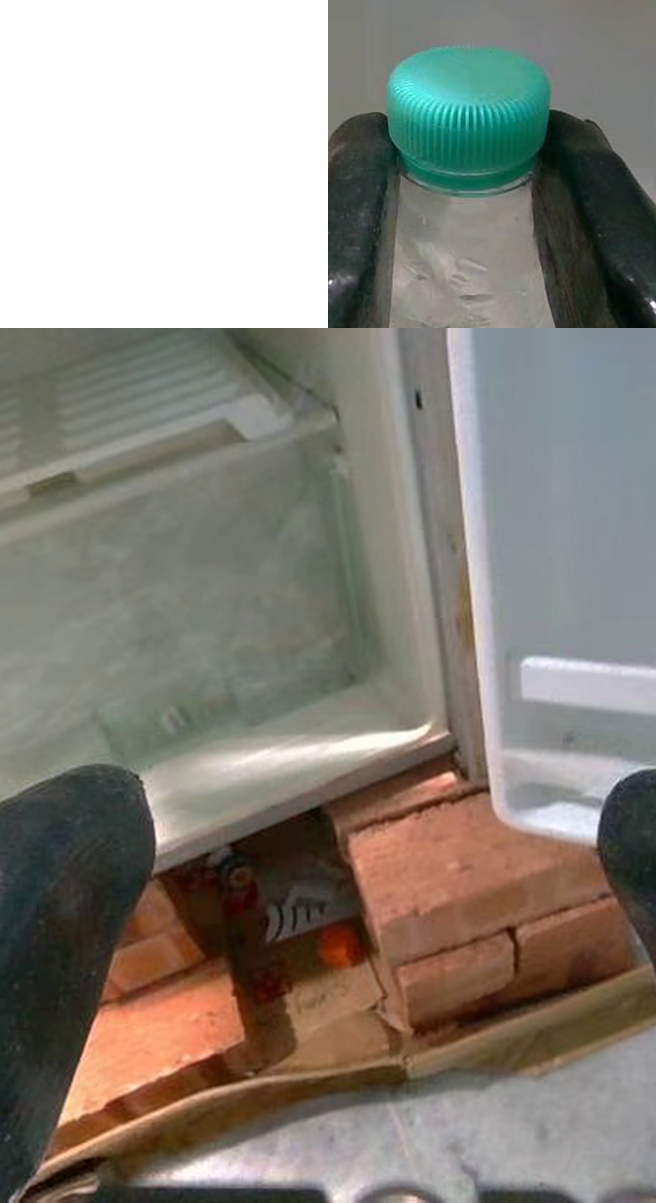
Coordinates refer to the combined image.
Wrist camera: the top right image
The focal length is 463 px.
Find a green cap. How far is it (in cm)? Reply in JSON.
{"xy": [465, 115], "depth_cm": 7.3}
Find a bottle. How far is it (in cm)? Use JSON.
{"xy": [461, 296], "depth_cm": 10.5}
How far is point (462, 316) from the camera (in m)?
0.11
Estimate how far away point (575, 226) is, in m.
0.07
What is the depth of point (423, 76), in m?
0.08
